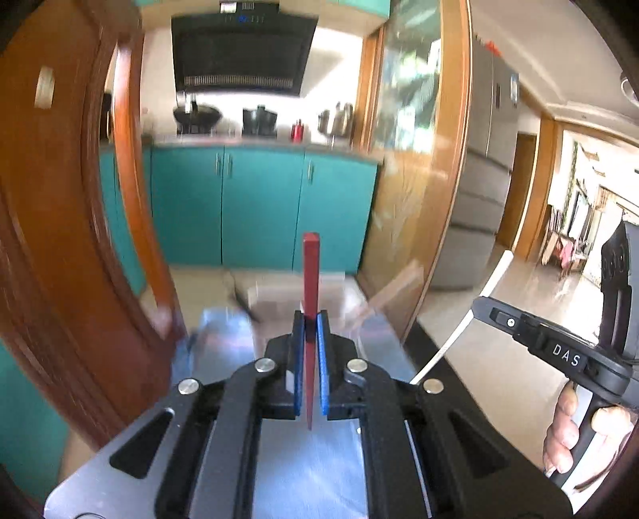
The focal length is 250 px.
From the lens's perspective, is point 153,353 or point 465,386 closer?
point 153,353

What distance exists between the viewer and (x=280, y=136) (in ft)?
5.080

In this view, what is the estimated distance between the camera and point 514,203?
2674 mm

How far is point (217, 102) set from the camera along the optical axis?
4.413 ft

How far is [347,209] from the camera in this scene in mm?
1359

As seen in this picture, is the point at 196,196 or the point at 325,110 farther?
the point at 325,110

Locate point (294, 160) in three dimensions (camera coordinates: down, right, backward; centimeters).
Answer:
(-49.8, -7.1, -118.9)

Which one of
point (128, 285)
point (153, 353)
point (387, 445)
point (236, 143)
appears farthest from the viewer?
point (236, 143)

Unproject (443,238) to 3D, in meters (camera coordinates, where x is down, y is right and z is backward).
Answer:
(-0.073, 0.505, -0.822)

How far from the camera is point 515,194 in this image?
2625 millimetres

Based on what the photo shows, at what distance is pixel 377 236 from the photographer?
134.9cm

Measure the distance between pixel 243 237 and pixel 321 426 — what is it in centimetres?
115.6

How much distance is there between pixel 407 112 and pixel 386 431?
1.333 meters

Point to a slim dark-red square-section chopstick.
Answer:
[310, 275]

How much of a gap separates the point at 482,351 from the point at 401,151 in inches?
46.27

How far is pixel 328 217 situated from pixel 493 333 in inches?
51.02

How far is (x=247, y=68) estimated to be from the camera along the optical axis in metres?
1.191

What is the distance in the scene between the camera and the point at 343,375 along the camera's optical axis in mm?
77
